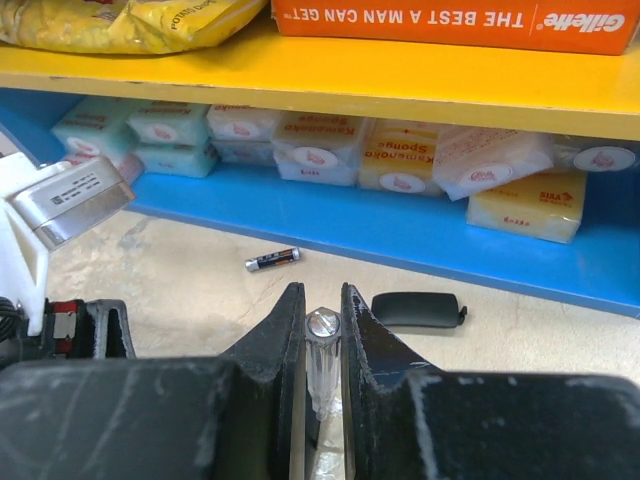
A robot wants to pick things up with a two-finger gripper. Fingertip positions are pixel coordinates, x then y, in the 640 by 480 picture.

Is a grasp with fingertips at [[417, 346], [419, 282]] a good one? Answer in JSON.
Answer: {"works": true}

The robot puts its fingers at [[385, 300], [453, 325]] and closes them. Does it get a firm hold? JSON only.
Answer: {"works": false, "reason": "too_narrow"}

